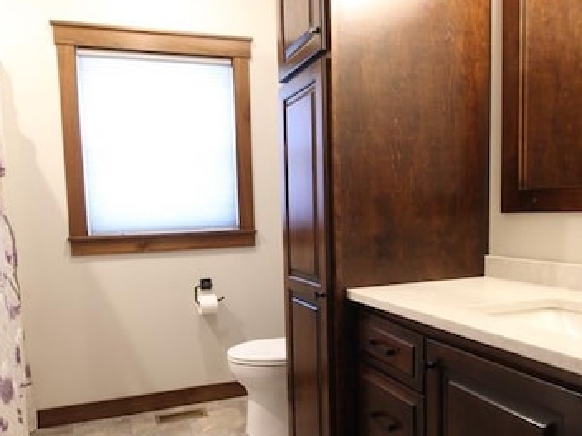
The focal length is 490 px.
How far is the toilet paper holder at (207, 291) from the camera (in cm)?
301.0
